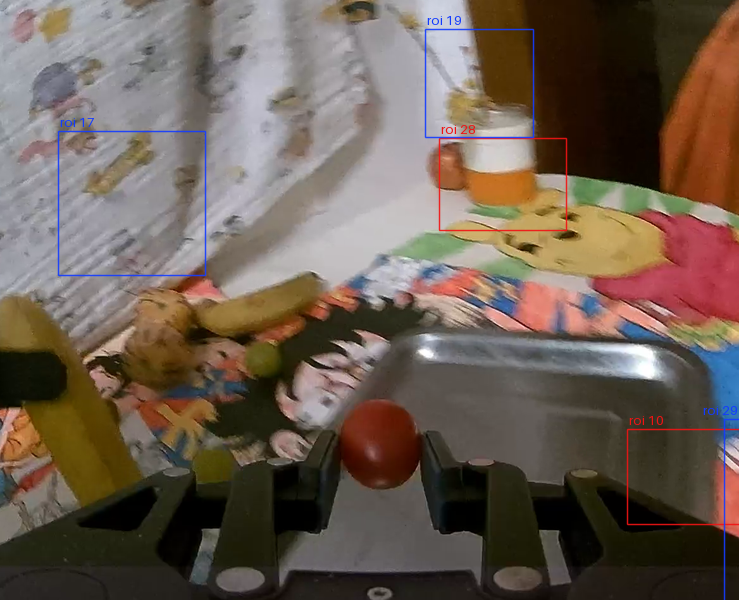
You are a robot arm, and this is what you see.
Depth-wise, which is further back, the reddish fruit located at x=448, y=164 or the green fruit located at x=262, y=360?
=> The reddish fruit
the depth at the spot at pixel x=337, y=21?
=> About 44.4 centimetres
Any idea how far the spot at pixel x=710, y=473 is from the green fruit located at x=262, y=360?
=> About 27.7 centimetres
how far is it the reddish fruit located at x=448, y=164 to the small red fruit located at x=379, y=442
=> About 48.3 centimetres
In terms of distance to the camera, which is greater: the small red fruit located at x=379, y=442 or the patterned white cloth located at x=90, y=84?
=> The patterned white cloth
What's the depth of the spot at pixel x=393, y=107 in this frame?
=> About 55.7 centimetres
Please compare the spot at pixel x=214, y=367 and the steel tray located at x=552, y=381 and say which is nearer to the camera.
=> The steel tray located at x=552, y=381
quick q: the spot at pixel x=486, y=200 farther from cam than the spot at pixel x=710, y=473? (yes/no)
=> Yes
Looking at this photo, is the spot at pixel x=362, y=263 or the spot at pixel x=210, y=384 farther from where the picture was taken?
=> The spot at pixel x=362, y=263
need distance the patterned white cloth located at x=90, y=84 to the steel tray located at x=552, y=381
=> About 40.9 centimetres
